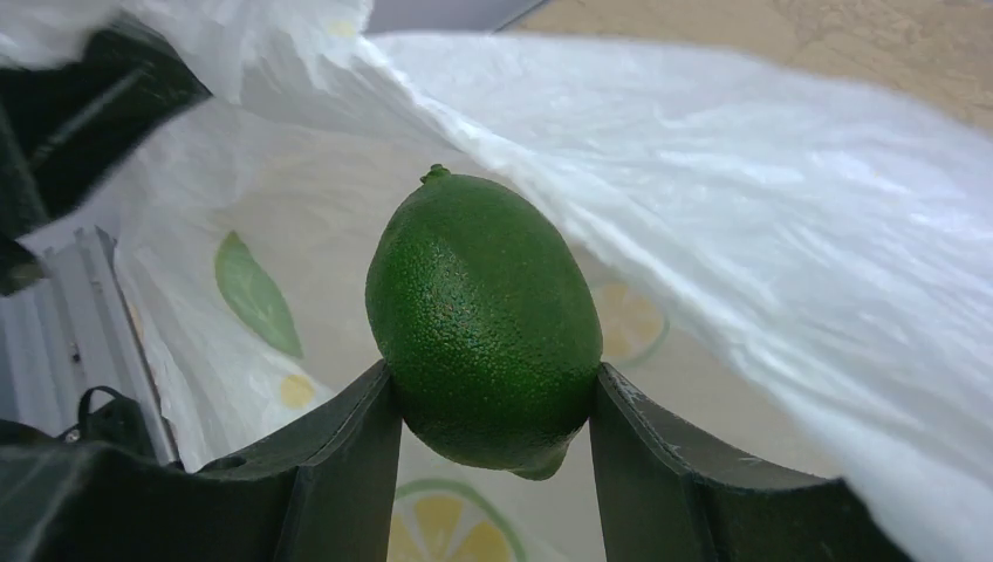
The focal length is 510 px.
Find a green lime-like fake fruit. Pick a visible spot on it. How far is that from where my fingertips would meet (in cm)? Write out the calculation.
Where the fingertips would meet: pixel (499, 378), depth ≈ 14.8 cm
Green lime-like fake fruit: pixel (484, 319), depth ≈ 11.5 cm
Forward = object depth - fingertip depth = 11.5 - 14.8 = -3.3 cm
Right of the fingertips ≈ -0.3 cm
Down from the fingertips ≈ -1.9 cm
Distance = √(forward² + right² + down²) = √((-3.3)² + (-0.3)² + (-1.9)²) = 3.8 cm
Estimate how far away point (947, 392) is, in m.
0.274
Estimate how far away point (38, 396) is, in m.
0.382
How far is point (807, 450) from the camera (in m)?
0.273
